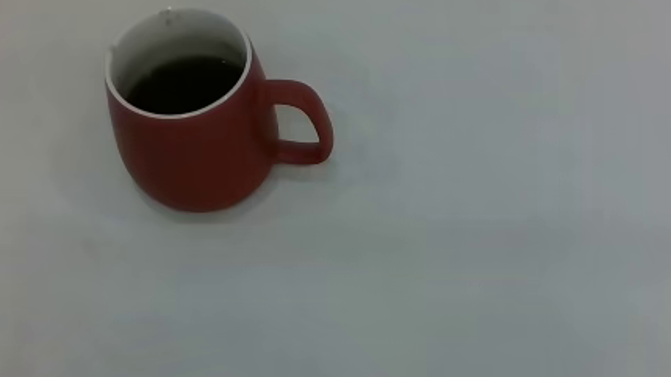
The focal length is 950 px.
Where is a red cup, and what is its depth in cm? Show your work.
Location: (199, 160)
Edges: (164, 11), (251, 191)
Apparent size = √((251 − 164)² + (191 − 11)²) = 200 px
Actual size ≈ 11.3 cm
Depth = focal length × actual size ÷ apparent size = 950 × 11.3 ÷ 200 = 53.7 cm
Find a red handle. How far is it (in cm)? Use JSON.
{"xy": [297, 94], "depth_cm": 53.7}
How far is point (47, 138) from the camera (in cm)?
58.7
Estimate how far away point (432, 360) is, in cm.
50.7
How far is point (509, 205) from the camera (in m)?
0.552
